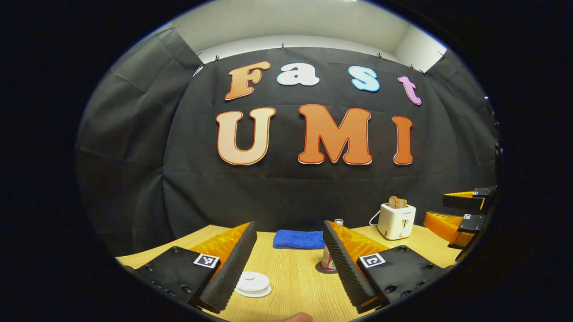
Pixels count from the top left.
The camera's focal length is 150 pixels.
Input: How far from the camera would you say the surface at [348, 91] is?
Output: 61.4cm
Input: Distance, the surface at [281, 70] to the surface at [376, 140]?
Output: 68.1cm
Input: camera to the surface at [281, 70] distance pls
Output: 67.0cm
